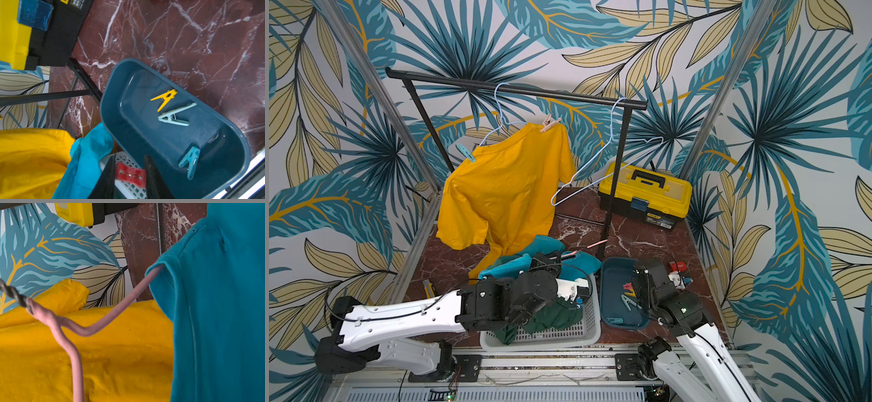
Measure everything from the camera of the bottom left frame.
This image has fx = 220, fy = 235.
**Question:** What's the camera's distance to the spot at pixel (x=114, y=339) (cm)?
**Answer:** 46.4cm

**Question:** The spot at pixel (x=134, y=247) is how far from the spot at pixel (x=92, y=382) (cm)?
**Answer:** 37.9cm

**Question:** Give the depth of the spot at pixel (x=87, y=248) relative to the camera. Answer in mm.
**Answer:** 676mm

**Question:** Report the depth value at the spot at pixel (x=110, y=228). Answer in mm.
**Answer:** 704mm

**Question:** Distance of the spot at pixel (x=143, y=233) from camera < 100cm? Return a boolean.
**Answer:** true

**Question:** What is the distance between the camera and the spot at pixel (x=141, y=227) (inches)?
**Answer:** 22.9in

